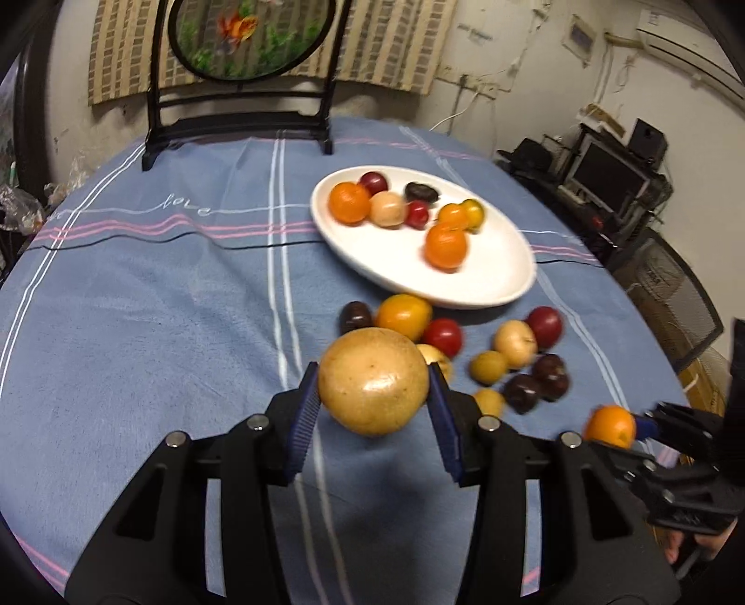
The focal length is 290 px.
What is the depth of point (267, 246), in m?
0.259
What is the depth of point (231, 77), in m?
0.351
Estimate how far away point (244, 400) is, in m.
0.155
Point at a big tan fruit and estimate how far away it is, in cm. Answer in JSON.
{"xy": [374, 379], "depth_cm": 10.0}
